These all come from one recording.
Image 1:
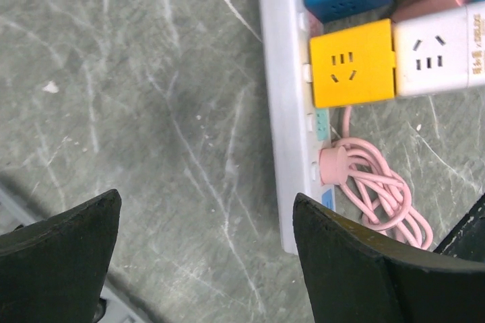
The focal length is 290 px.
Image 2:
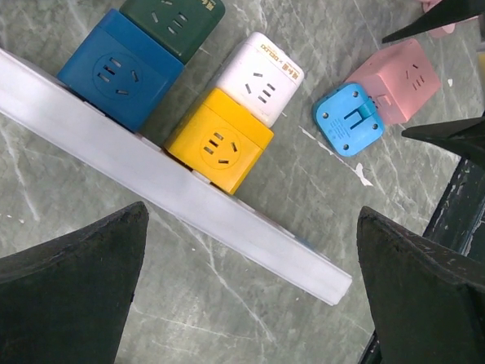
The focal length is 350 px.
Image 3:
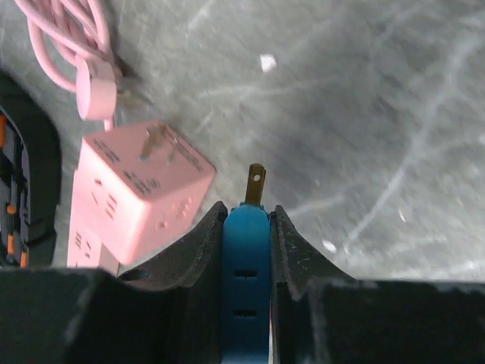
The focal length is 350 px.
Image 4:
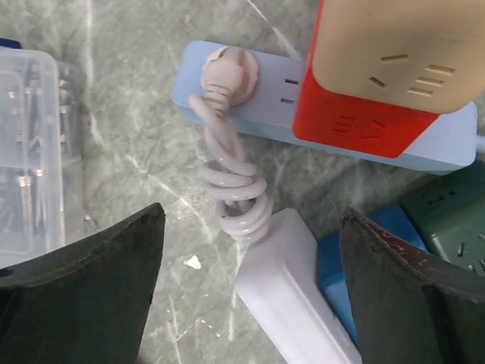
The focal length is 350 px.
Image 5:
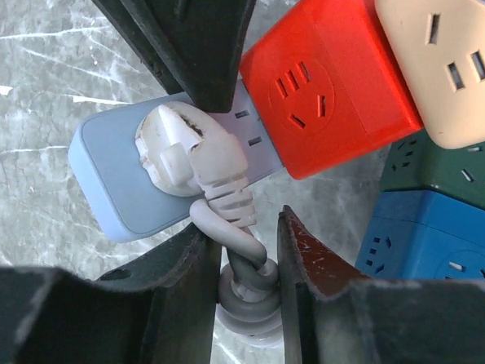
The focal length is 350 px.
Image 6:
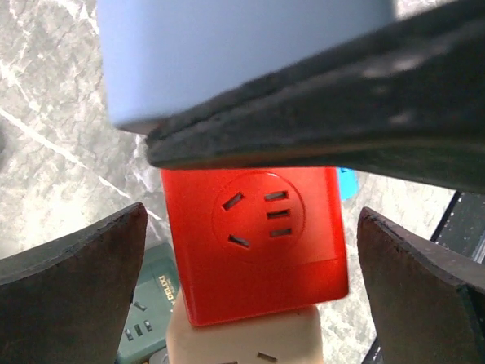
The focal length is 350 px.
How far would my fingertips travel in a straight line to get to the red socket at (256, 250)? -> 34mm
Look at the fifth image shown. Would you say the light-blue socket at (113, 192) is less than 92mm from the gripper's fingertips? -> Yes
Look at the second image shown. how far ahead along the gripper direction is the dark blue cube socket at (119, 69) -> 115mm
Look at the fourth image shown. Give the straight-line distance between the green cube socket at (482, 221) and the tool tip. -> 123mm
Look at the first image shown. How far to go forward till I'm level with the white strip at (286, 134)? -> 92mm
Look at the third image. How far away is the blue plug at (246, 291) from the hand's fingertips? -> 48mm
